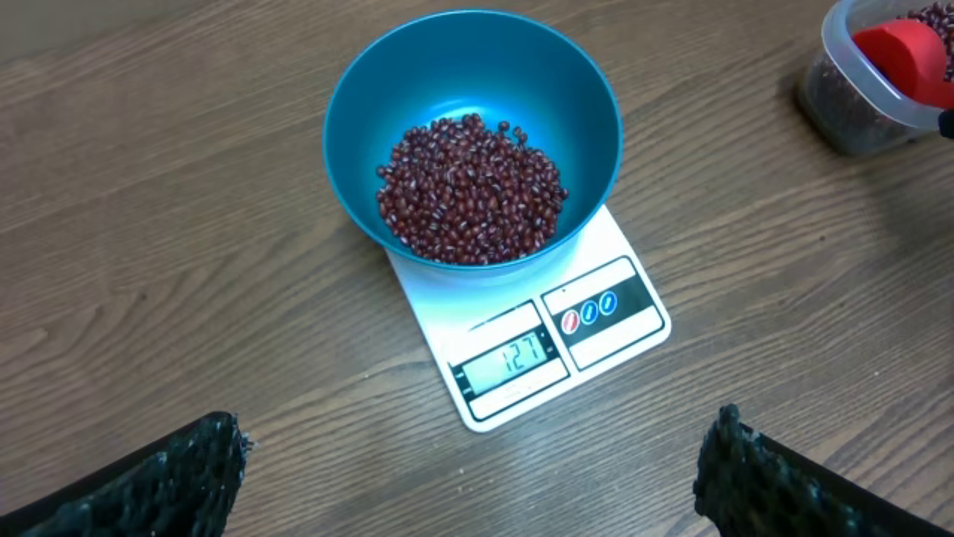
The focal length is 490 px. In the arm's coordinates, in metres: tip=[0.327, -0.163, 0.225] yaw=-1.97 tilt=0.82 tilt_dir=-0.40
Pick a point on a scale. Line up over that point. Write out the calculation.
Scale: at (611, 319)
Going straight down, the gripper lands at: (475, 448)
Offset right in the picture ≈ 0.090 m
Offset up in the picture ≈ 0.080 m
Picture right, in the arm's axes = (cos(yaw), sin(yaw)) = (cos(-1.97), sin(-1.97)) = (-0.389, -0.921)
Picture up, in the arm's axes = (-sin(yaw), cos(yaw)) = (0.921, -0.389)
Move = offset right · picture right + offset up · picture up = 0.090 · (-0.389, -0.921) + 0.080 · (0.921, -0.389) = (0.039, -0.114) m
New position = tip + move = (0.327, -0.163) + (0.039, -0.114) = (0.366, -0.277) m
Distance to move = √(0.039² + (-0.114)²) = 0.120 m
Lined up already (within 0.02 m)? 0.120 ≥ 0.02, so no
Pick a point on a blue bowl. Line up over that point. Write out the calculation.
Blue bowl: at (447, 60)
Going straight down, the gripper lands at: (475, 448)
Offset right in the picture ≈ -0.020 m
Offset up in the picture ≈ 0.241 m
Picture right, in the arm's axes = (cos(yaw), sin(yaw)) = (cos(-1.97), sin(-1.97)) = (-0.389, -0.921)
Picture up, in the arm's axes = (-sin(yaw), cos(yaw)) = (0.921, -0.389)
Move = offset right · picture right + offset up · picture up = -0.020 · (-0.389, -0.921) + 0.241 · (0.921, -0.389) = (0.230, -0.075) m
New position = tip + move = (0.327, -0.163) + (0.230, -0.075) = (0.557, -0.238) m
Distance to move = √(0.230² + (-0.075)²) = 0.242 m
Lined up already (within 0.02 m)? 0.242 ≥ 0.02, so no
